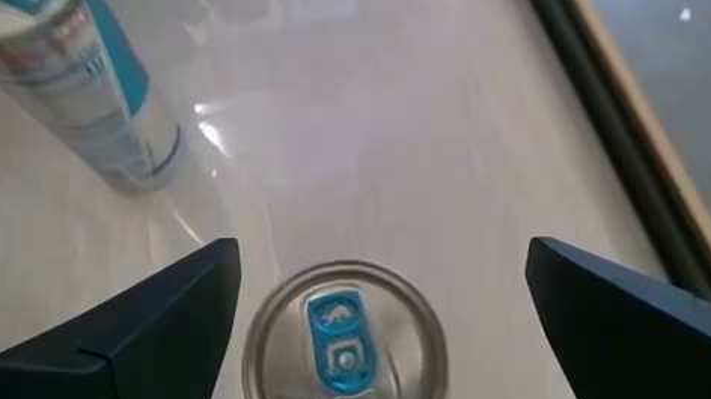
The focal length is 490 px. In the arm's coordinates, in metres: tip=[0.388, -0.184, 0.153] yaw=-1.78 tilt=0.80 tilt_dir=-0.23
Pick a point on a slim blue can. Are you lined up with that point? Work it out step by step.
Slim blue can: pixel (342, 351)
Spot straight below the gripper: (359, 337)
Error right in the picture: about -0.008 m
Error up in the picture: about -0.007 m
Picture right, in the arm's axes = (cos(yaw), sin(yaw)) = (cos(-1.78), sin(-1.78)) = (-0.208, -0.978)
Picture up, in the arm's axes = (-sin(yaw), cos(yaw)) = (0.978, -0.208)
Move = error right * picture right + error up * picture up = -0.008 * (-0.208, -0.978) + (-0.007) * (0.978, -0.208) = (-0.005, 0.009) m
Goal = tip + move = (0.388, -0.184) + (-0.005, 0.009) = (0.383, -0.175) m
Distance to move = sqrt((-0.005)^2 + 0.009^2) = 0.010 m
Lined up (within 0.02 m)? 0.010 < 0.02, so yes
